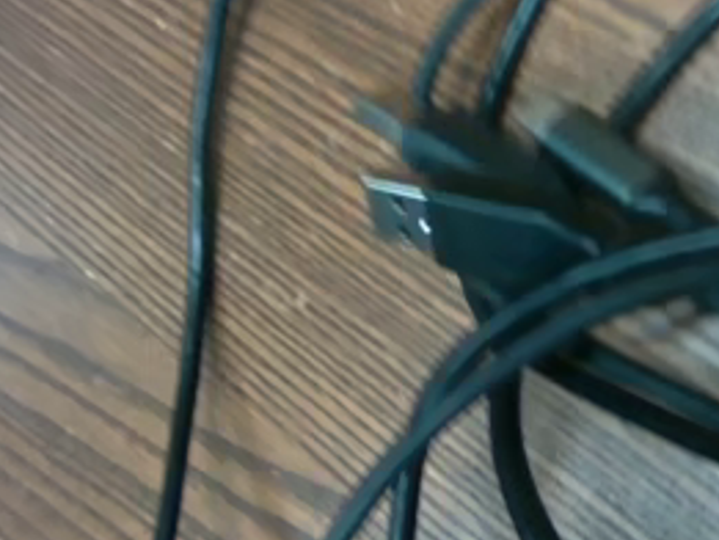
Guess how far pixel (246,524) is from the lens.
20.6 centimeters.

Quick one: pixel (566,513) nearer the lens than pixel (329,86)? Return a boolean.
True

Okay, pixel (516,161) versus pixel (141,169): which one's closer to the camera?
Pixel (516,161).

what depth is pixel (81,403) at
24.0 centimeters.

Say how far pixel (81,403) is from pixel (329,86).
10.7 centimeters.

the depth at pixel (477,199)?
14.3 centimeters.

Determine the distance from pixel (246,524) to pixel (477,199).
10.4 centimeters.

What's the distance between pixel (566,513) and pixel (516,161)?
6.6 centimeters.

